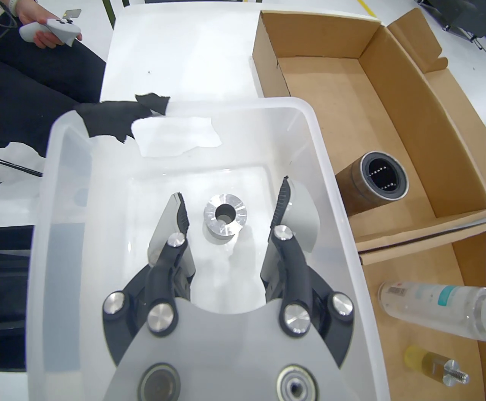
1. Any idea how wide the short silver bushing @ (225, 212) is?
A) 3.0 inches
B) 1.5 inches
B
